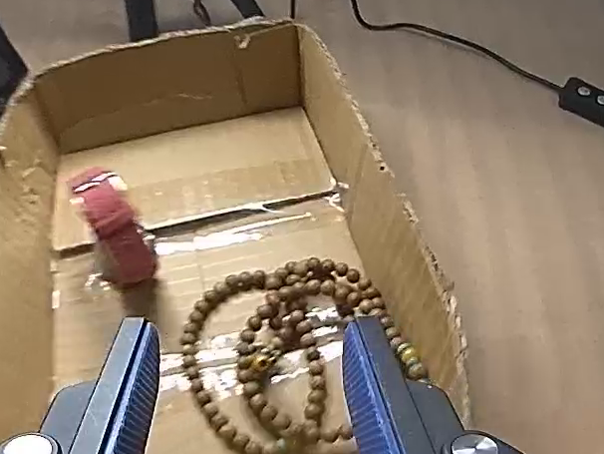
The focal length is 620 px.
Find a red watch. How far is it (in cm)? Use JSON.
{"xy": [94, 190], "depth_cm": 25.9}
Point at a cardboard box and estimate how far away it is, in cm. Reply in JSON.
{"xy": [238, 140], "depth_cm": 35.3}
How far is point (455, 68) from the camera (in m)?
0.379
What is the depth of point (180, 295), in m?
0.284
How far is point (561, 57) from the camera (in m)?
0.376
